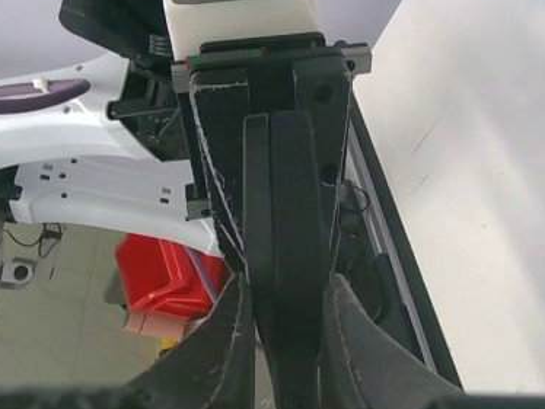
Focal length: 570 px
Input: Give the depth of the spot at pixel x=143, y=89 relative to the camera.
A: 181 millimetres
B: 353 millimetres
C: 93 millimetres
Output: B: 353 millimetres
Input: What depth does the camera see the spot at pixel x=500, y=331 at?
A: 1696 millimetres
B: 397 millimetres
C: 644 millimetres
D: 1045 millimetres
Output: B: 397 millimetres
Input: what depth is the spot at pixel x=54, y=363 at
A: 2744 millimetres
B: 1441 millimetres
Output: A: 2744 millimetres
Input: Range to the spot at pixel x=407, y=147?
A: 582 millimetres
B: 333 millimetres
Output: A: 582 millimetres
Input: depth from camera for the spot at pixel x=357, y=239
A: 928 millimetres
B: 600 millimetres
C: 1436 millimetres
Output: B: 600 millimetres
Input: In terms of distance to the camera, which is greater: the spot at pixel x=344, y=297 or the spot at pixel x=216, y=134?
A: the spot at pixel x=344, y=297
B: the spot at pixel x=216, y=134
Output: B: the spot at pixel x=216, y=134
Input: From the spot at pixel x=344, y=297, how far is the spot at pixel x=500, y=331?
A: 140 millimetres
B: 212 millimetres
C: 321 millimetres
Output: C: 321 millimetres
